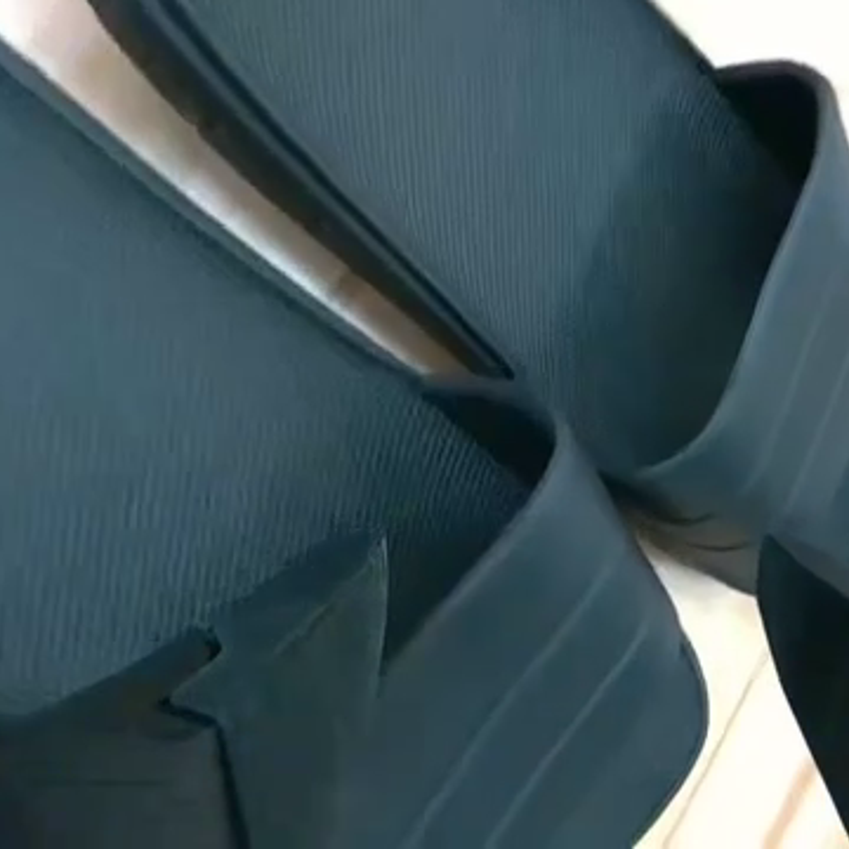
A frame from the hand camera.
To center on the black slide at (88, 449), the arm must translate left.
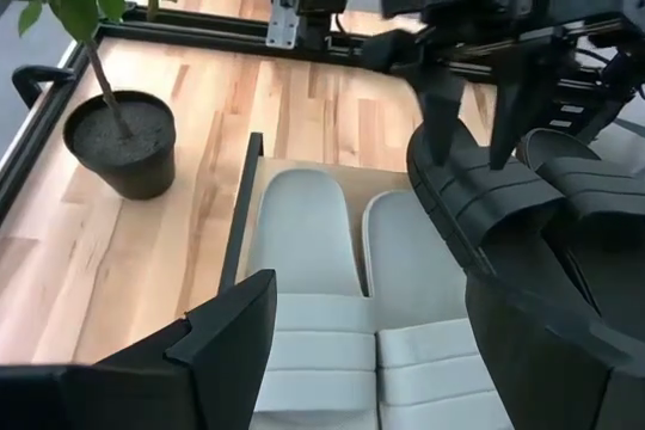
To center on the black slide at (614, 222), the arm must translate right.
